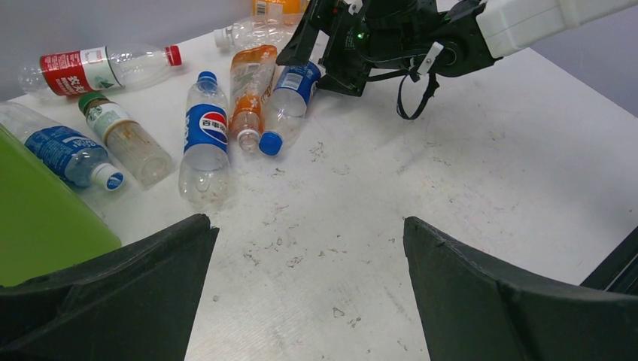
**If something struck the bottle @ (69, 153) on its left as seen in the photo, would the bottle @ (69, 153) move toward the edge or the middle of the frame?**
the middle

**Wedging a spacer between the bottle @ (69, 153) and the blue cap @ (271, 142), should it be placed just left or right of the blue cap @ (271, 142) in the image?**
left

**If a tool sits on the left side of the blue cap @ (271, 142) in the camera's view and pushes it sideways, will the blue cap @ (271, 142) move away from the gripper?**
no

